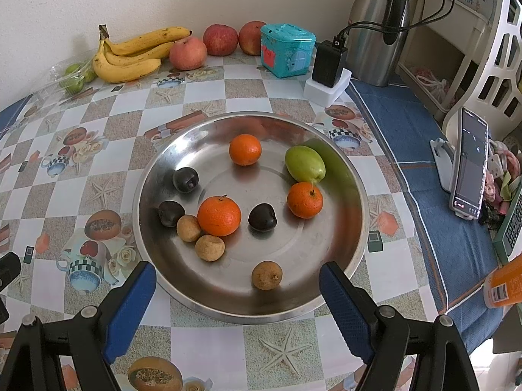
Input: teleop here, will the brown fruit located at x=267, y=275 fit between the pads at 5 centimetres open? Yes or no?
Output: yes
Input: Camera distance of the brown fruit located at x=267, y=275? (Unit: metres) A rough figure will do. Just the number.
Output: 0.19
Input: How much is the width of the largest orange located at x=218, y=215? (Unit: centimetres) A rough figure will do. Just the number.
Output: 4
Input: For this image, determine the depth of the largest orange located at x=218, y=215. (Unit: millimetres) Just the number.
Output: 206
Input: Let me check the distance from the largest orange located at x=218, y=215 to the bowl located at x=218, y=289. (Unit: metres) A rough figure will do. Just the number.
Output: 0.07
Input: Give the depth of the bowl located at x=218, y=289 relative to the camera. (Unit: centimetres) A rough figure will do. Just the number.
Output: 20
